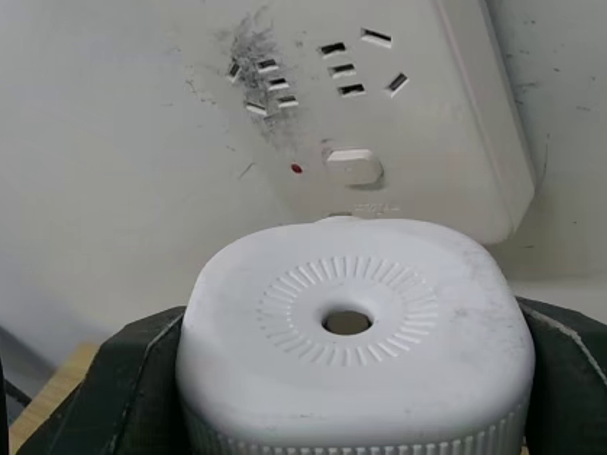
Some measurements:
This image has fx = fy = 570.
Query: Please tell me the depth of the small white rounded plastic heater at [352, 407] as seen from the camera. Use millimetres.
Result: 73 mm
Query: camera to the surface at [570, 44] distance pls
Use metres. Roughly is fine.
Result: 0.15 m
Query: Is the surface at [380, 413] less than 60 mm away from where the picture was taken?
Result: no
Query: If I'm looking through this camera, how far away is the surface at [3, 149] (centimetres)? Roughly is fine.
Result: 40 cm
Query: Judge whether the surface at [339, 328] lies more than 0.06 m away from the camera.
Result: yes
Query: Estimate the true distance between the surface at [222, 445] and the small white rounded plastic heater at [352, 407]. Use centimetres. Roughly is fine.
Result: 2 cm
